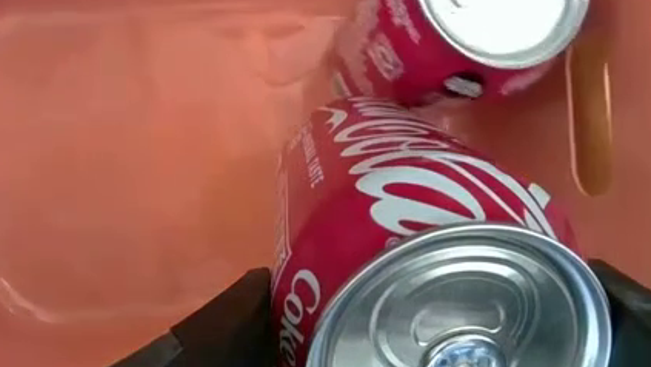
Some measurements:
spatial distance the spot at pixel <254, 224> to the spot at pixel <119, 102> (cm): 8.4
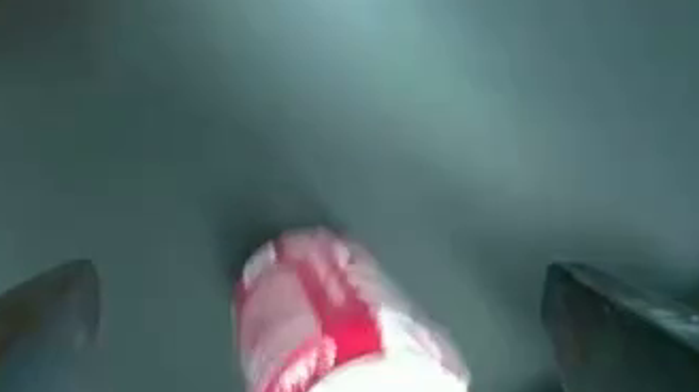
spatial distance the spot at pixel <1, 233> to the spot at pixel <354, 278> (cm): 14.9
